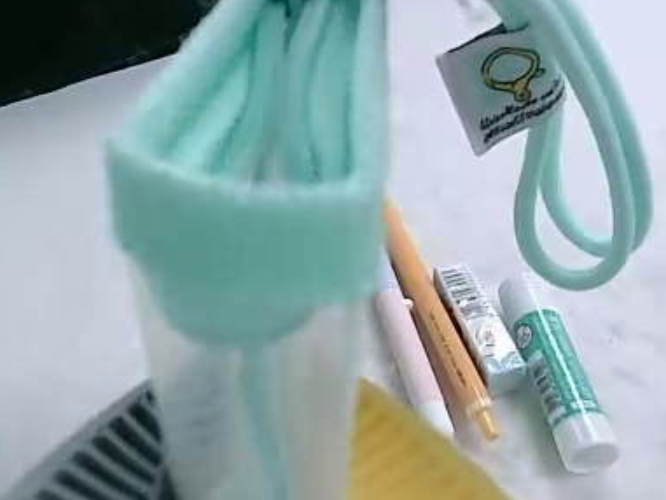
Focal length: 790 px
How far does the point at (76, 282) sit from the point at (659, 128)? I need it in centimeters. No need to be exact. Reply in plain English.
~31 centimetres
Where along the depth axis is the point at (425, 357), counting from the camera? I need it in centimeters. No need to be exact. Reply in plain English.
Around 32 centimetres.
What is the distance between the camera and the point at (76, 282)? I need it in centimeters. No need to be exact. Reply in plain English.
Roughly 37 centimetres from the viewpoint.
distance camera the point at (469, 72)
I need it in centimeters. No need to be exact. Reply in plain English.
19 centimetres or so.
